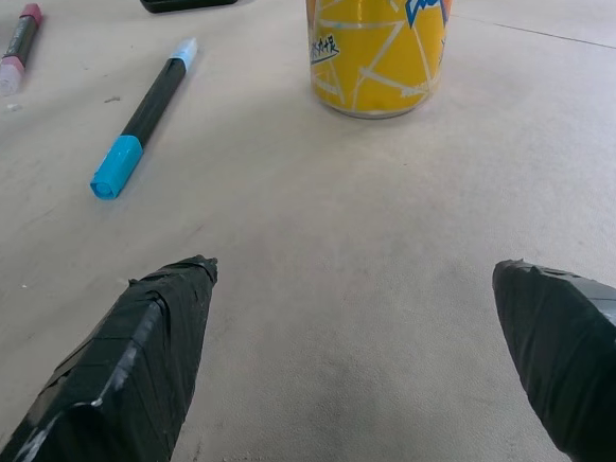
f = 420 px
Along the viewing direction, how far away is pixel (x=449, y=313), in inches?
Approximately 4.8 in
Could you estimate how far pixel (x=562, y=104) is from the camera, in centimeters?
Approximately 19.2 cm
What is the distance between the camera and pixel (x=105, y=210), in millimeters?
Approximately 166 mm
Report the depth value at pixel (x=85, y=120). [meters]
Approximately 0.218 m
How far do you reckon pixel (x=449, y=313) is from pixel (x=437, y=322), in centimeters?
Approximately 0.5 cm
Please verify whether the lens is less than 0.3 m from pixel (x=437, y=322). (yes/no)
Yes
